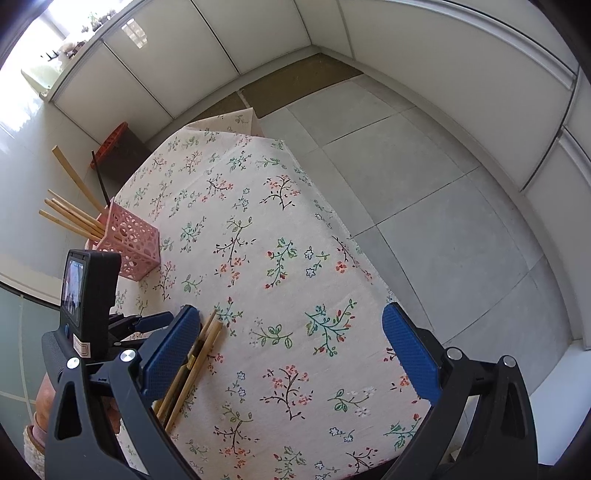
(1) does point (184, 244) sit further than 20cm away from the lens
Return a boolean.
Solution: True
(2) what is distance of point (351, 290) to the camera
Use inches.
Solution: 7.7in
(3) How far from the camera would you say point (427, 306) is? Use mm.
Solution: 385mm
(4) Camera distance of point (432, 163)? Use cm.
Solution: 48.4cm
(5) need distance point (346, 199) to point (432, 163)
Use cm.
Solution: 26.1cm
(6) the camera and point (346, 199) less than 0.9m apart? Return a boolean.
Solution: True
